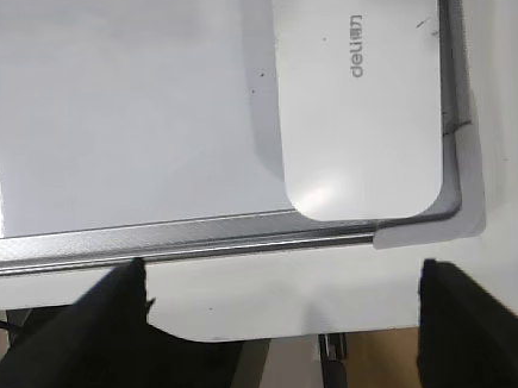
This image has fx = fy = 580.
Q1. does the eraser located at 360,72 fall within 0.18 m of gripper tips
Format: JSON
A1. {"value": true}

